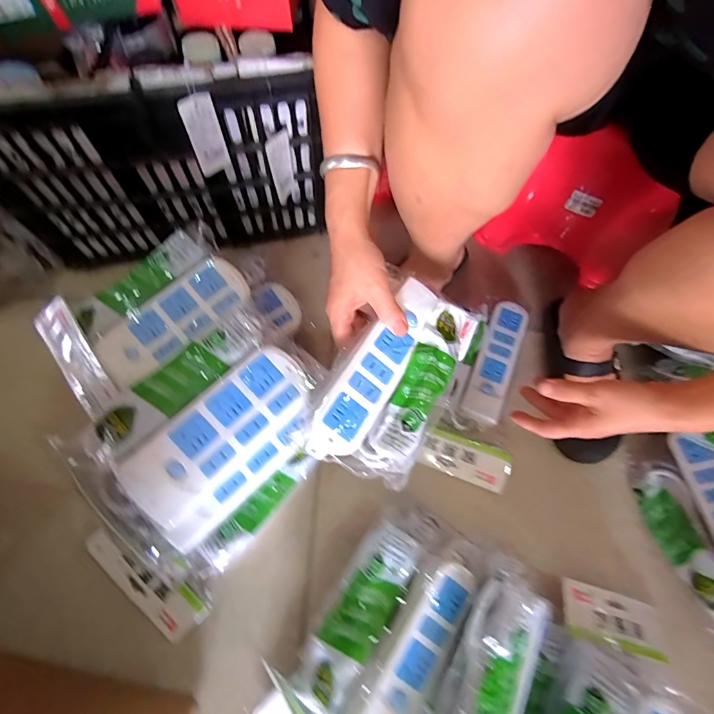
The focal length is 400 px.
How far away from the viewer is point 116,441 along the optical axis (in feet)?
1.195

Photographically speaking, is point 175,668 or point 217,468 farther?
point 175,668

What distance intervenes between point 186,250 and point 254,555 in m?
0.380

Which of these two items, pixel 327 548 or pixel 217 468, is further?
pixel 327 548

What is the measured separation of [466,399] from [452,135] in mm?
378

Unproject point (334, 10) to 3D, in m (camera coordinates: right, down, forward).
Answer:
(-0.018, -0.267, 0.308)

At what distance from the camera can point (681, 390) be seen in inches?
13.88

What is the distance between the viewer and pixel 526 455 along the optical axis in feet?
1.900

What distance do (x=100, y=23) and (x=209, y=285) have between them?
283 millimetres

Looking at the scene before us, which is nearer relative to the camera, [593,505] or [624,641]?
[624,641]

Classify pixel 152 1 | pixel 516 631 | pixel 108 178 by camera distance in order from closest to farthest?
pixel 516 631 < pixel 152 1 < pixel 108 178

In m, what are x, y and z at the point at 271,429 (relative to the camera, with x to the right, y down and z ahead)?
(-0.086, 0.073, 0.404)

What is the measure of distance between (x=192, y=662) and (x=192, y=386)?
31.7cm

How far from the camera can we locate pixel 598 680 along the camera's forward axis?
1.221ft

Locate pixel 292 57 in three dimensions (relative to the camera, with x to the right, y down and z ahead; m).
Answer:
(-0.070, -0.324, 0.431)

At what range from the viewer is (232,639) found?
18.00 inches

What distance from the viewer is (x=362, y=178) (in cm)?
36.5

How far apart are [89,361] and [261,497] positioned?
24.2 centimetres

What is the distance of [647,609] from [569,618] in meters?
0.107

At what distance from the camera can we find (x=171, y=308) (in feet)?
1.514

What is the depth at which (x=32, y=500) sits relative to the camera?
0.508 m

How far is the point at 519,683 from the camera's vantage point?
1.202 ft

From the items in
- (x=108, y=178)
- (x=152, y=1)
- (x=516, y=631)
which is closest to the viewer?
(x=516, y=631)
